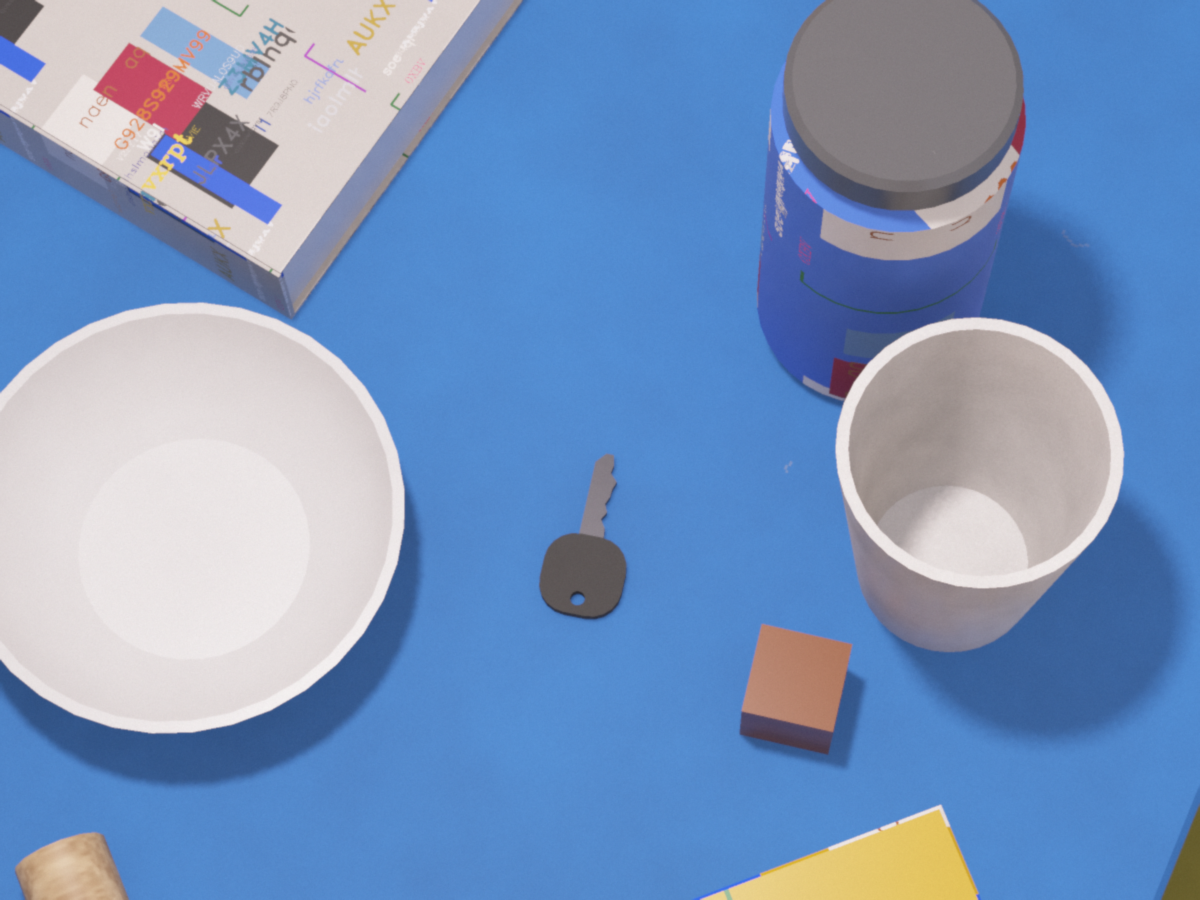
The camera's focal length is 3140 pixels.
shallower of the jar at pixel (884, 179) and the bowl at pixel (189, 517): The jar.
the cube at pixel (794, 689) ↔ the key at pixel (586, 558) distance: 0.073 m.
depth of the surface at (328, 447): 0.862 m.
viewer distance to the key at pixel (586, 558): 0.862 m.
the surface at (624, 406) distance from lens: 0.880 m.
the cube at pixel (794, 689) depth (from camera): 0.826 m.
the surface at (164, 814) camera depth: 0.843 m.
